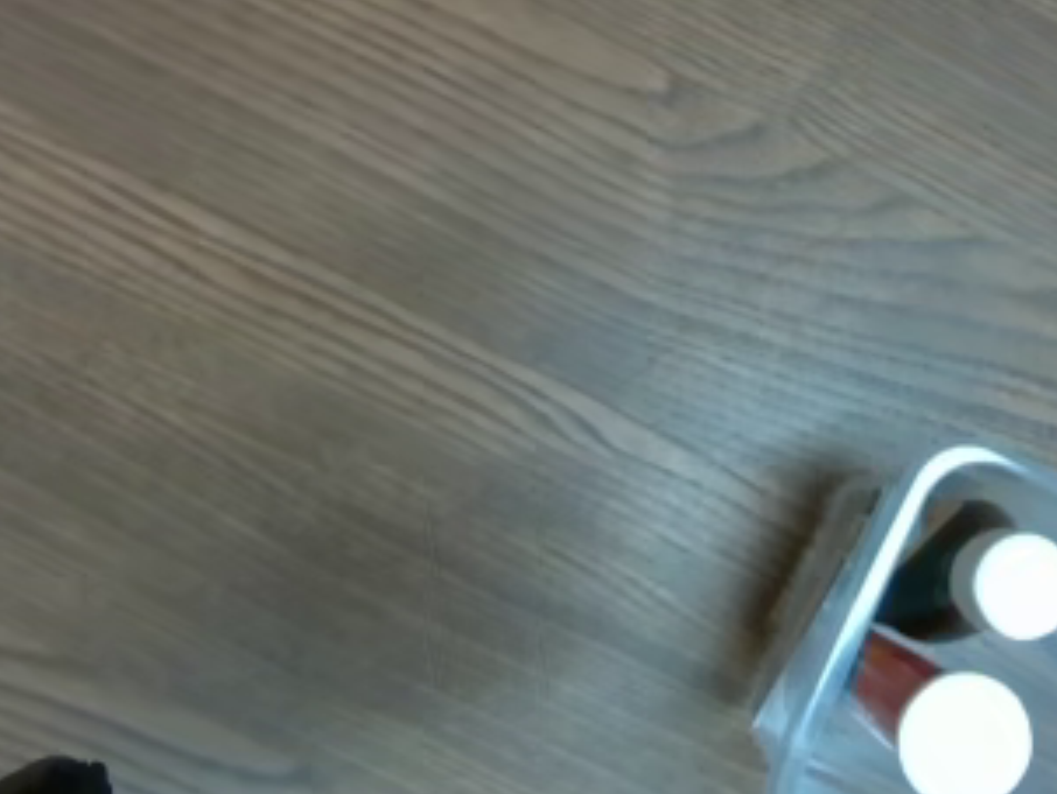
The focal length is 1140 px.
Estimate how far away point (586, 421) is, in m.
0.415
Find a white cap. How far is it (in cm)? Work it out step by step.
Pixel: (964, 725)
Edges: (897, 741), (1030, 741)
Apparent size = 1030 - 897 = 133 px
Real size ≈ 3.4 cm
Depth = focal length × real size / apparent size = 1140 × 3.4 / 133 = 29.1 cm
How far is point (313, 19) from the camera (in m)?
0.407
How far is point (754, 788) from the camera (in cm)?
41.9
